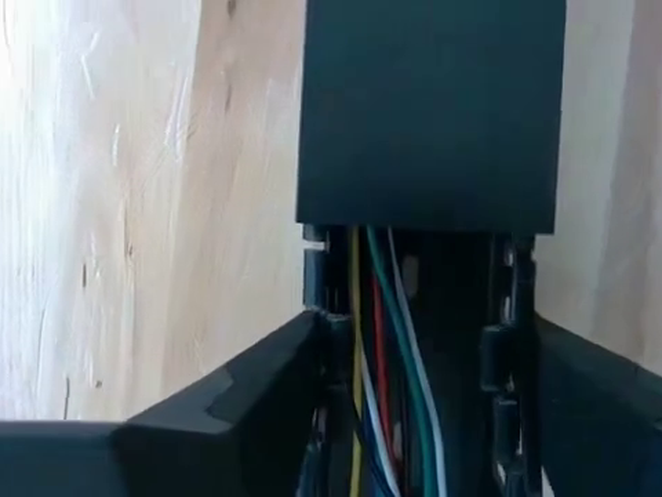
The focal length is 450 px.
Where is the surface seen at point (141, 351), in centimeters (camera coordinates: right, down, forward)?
(-6.3, 3.5, 15.5)

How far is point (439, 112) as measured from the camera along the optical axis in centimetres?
8.1

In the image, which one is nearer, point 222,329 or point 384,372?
point 384,372

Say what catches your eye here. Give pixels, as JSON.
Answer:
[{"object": "cables", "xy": [379, 344]}]

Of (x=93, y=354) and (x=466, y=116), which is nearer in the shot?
(x=466, y=116)

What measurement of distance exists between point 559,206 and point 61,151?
0.166 meters

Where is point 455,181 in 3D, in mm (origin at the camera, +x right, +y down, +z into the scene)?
(23, -12, 81)

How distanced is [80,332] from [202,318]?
0.140ft

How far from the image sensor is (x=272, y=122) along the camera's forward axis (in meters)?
0.148

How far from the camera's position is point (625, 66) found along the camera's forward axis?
133 mm

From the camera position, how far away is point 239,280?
15.0 cm

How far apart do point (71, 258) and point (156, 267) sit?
30mm

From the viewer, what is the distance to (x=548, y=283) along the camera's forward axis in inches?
5.38

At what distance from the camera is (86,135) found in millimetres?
157

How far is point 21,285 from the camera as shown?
0.527ft

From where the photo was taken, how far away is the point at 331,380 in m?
0.097

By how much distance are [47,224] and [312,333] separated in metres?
0.117
